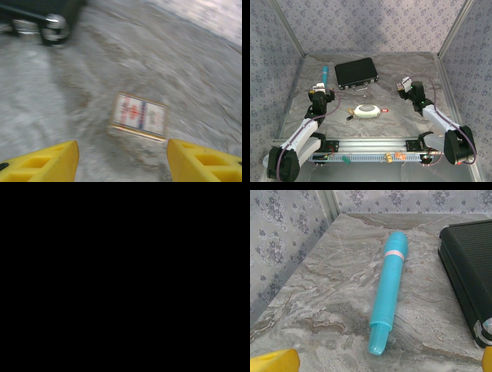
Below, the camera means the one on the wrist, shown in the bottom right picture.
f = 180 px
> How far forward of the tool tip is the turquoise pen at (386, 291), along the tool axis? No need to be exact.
It's 18 cm.
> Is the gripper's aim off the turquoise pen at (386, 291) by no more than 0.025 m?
No.
